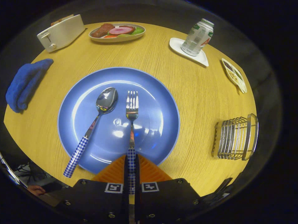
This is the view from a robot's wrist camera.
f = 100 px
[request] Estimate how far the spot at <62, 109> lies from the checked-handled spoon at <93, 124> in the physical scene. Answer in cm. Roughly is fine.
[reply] ~7 centimeters
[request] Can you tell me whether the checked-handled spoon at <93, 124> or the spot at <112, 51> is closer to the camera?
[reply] That's the checked-handled spoon at <93, 124>.
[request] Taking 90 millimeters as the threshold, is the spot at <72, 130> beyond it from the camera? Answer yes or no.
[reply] yes
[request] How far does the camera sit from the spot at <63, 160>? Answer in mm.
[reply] Roughly 126 millimeters from the viewpoint.
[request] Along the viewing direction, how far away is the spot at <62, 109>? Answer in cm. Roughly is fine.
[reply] About 13 centimeters.
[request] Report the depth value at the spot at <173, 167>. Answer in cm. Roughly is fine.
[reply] It's 17 centimeters away.
